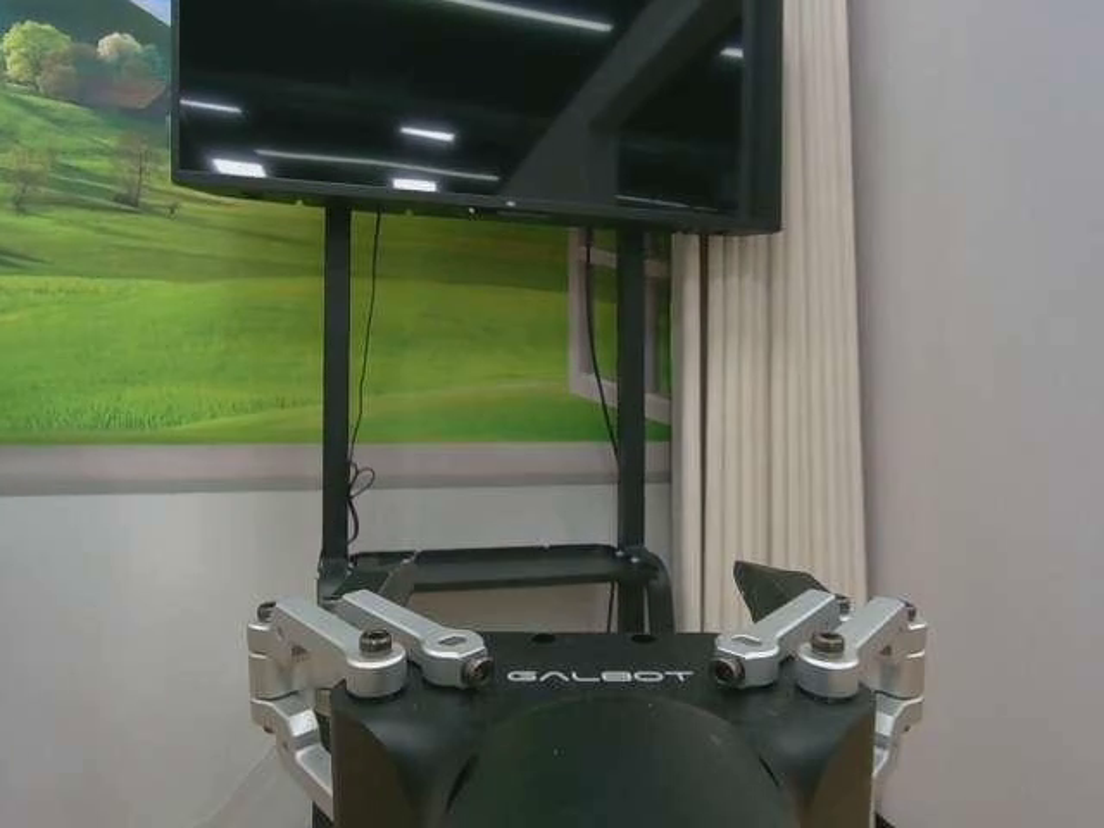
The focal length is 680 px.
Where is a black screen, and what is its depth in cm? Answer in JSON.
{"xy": [468, 102], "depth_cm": 101.6}
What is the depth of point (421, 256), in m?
1.244
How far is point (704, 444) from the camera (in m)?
1.225
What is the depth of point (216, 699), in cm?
117.3
